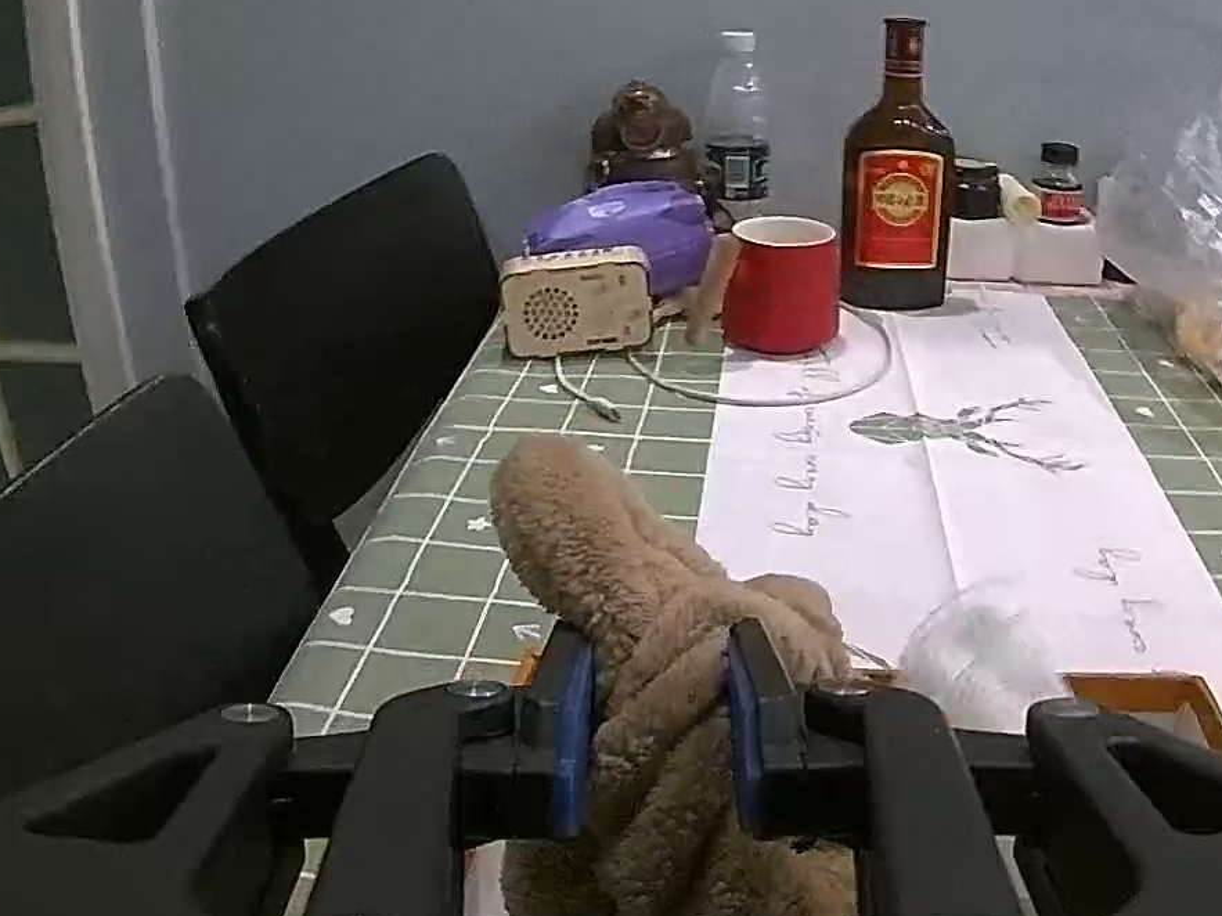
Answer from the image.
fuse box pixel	not found
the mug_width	8.3 cm
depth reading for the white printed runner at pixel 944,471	63.0 cm
